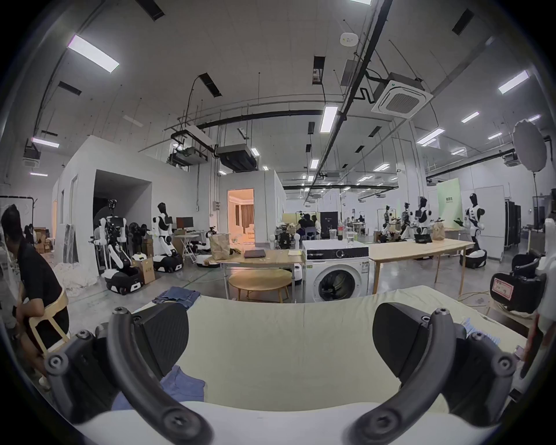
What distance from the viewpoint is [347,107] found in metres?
3.005

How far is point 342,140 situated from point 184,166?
7636mm

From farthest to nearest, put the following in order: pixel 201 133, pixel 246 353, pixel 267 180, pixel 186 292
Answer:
1. pixel 267 180
2. pixel 201 133
3. pixel 186 292
4. pixel 246 353

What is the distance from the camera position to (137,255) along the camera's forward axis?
7.502ft

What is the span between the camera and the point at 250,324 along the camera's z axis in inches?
29.11

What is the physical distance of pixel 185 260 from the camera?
4.139m

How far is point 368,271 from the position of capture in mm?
1317

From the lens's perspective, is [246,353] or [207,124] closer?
[246,353]

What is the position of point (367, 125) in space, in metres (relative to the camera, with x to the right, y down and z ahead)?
(3.981, -4.347, 5.859)

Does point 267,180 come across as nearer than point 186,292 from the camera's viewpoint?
No

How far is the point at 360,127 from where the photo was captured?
614.0 centimetres

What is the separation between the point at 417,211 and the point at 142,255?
6.263m

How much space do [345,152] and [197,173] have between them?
7.890 metres

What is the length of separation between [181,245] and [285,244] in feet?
10.317

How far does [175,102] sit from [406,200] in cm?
915.9

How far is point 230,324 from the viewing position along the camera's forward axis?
71.9 cm

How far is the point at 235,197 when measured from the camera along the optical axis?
6880mm

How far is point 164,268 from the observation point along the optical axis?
115.39 inches

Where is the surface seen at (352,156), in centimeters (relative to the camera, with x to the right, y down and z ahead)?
(436.5, -394.0, 861.7)

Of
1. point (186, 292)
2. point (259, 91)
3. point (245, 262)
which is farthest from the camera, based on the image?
point (259, 91)

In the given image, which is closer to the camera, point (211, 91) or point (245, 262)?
point (245, 262)

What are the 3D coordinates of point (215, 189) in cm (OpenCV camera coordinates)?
(-250.7, -132.9, 624.1)

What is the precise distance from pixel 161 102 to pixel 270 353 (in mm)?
6858
